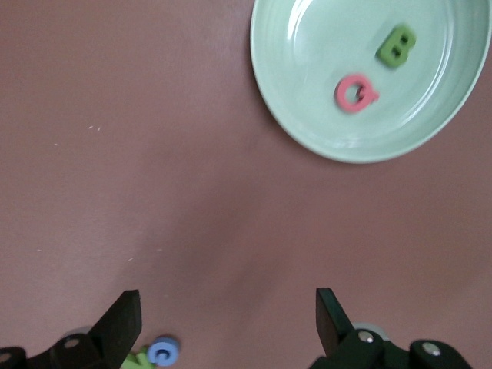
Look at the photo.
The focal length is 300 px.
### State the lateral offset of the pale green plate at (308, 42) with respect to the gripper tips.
right 6.4 cm

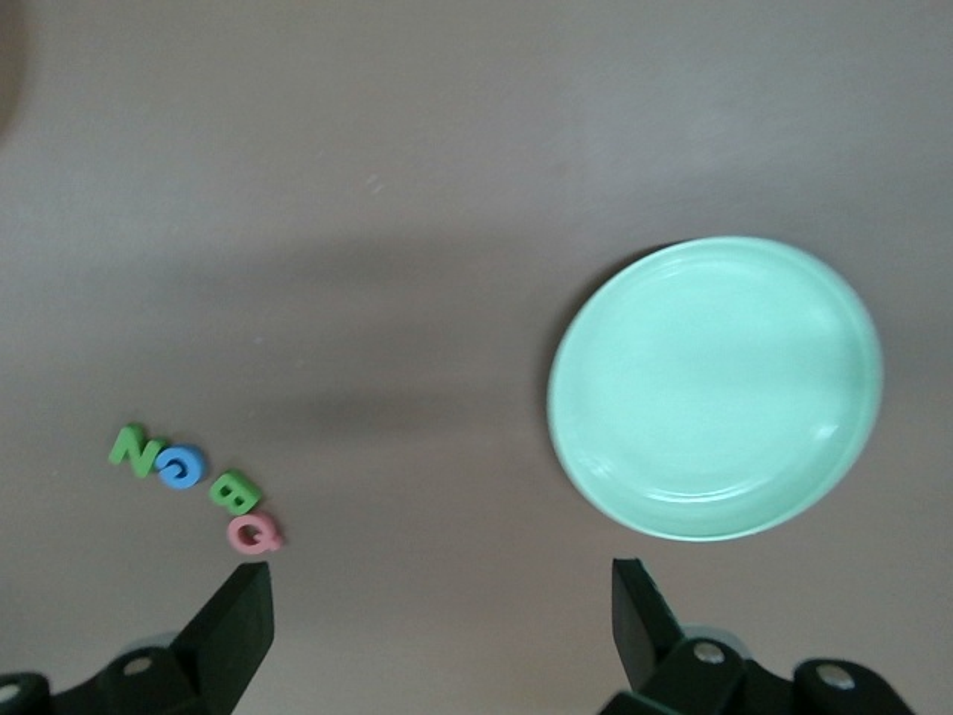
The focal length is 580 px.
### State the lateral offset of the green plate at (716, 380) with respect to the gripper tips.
right 16.7 cm

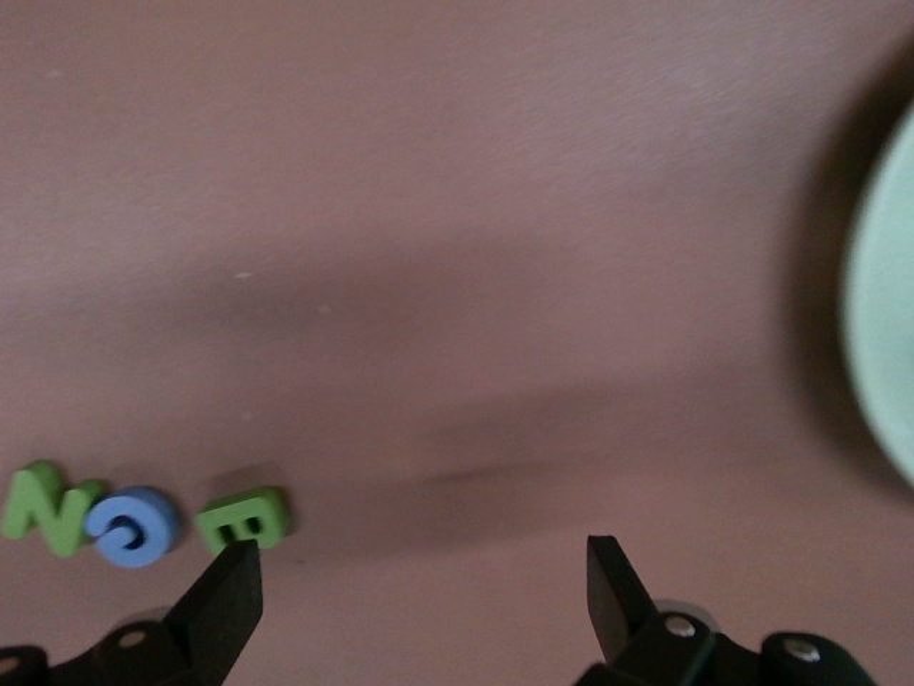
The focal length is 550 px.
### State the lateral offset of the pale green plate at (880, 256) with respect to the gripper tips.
right 14.5 cm

